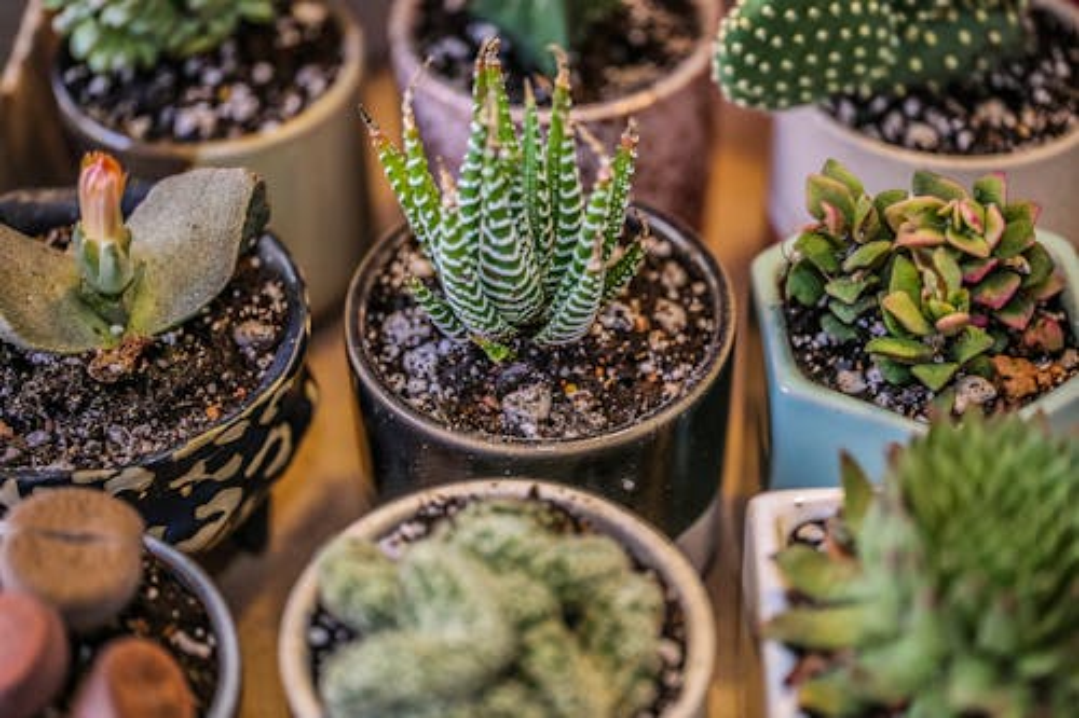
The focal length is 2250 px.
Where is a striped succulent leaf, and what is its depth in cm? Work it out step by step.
Pixel: (514, 221)
Edges: (482, 48), (555, 343)
Size in pixels = sqrt((555 - 482)^2 + (343 - 48)^2) = 304 px
Physical size ≈ 5.9 cm
Depth = focal length * physical size / size in pixels = 2250 * 5.9 / 304 = 43.7 cm
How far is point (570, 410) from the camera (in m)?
0.445
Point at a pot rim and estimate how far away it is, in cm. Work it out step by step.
Pixel: (549, 445)
Edges: (354, 371), (734, 333)
Size in pixels = sqrt((734 - 354)^2 + (371 - 333)^2) = 382 px
Physical size ≈ 7.8 cm
Depth = focal length * physical size / size in pixels = 2250 * 7.8 / 382 = 45.9 cm
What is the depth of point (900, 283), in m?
0.439
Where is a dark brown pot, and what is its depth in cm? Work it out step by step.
Pixel: (601, 462)
Edges: (359, 402), (721, 440)
Size in pixels = sqrt((721 - 359)^2 + (440 - 402)^2) = 364 px
Physical size ≈ 7.2 cm
Depth = focal length * physical size / size in pixels = 2250 * 7.2 / 364 = 44.5 cm
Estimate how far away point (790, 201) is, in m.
0.531
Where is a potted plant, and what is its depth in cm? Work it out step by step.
Pixel: (536, 333)
Edges: (372, 126), (713, 540)
Size in pixels = sqrt((713 - 372)^2 + (540 - 126)^2) = 536 px
Physical size ≈ 10.6 cm
Depth = focal length * physical size / size in pixels = 2250 * 10.6 / 536 = 44.5 cm
